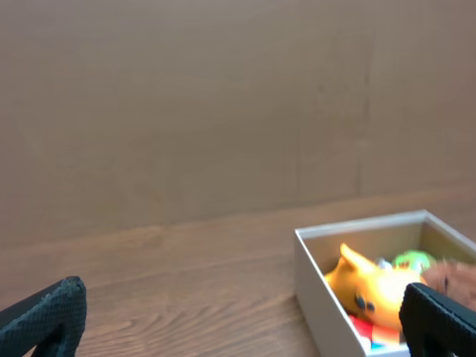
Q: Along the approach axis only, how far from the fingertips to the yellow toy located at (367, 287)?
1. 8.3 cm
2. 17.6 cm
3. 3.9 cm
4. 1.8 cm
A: 2
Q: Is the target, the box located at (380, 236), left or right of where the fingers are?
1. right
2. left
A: 1
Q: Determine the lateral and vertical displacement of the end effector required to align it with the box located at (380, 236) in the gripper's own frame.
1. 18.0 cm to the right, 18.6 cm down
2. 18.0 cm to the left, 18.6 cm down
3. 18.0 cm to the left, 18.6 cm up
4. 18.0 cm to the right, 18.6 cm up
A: 1
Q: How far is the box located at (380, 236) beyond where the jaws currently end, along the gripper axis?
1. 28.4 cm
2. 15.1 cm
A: 1
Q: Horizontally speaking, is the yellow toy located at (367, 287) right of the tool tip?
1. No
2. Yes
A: 2
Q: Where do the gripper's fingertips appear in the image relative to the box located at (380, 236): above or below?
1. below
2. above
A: 1
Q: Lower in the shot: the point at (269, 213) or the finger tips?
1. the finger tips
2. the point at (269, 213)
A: 1
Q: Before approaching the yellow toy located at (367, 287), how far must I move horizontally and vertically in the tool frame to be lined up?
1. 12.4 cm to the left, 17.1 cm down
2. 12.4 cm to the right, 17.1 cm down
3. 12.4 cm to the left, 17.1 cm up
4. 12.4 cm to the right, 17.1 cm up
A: 2
